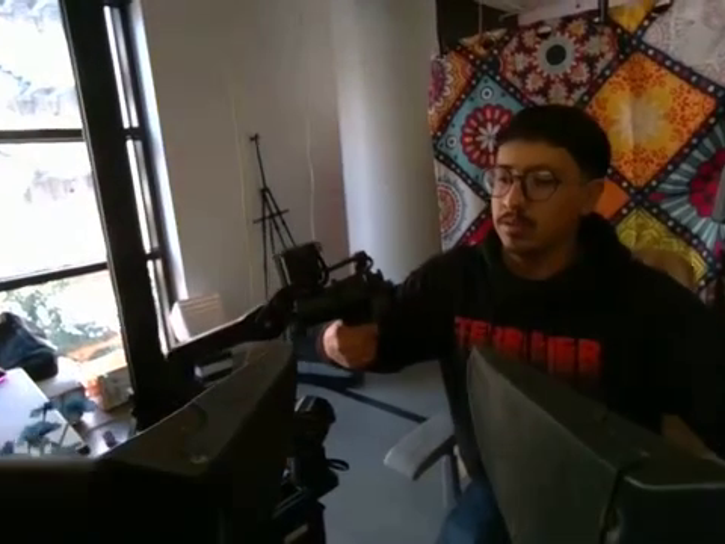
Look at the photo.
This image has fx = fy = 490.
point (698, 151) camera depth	1.5 m
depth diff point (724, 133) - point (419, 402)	-1.6 m
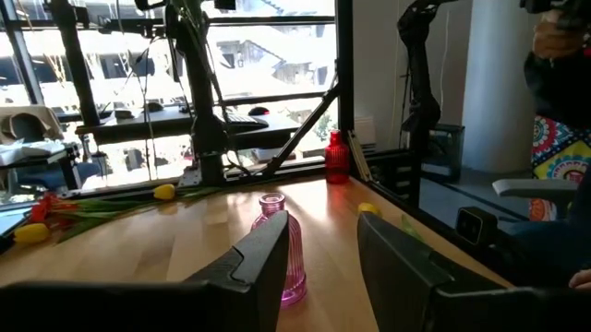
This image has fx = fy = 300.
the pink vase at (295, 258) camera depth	0.4 m
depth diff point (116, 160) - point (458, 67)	-2.3 m
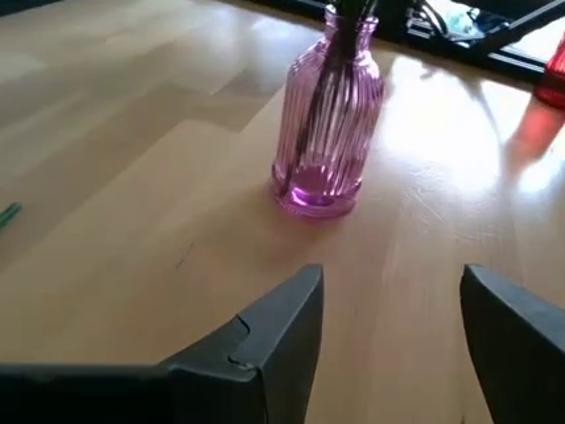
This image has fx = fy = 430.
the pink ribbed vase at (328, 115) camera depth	0.3 m
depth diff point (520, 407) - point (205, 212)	-0.2 m
